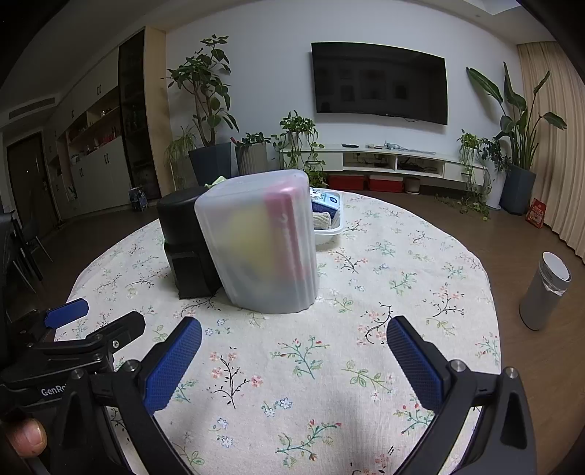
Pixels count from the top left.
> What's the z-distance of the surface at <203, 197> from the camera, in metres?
0.193
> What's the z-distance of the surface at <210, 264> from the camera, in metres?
0.244
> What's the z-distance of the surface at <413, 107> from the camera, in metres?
1.681
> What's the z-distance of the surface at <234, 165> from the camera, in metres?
2.241
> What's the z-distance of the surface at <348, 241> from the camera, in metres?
0.339
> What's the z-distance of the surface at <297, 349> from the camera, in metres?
0.180
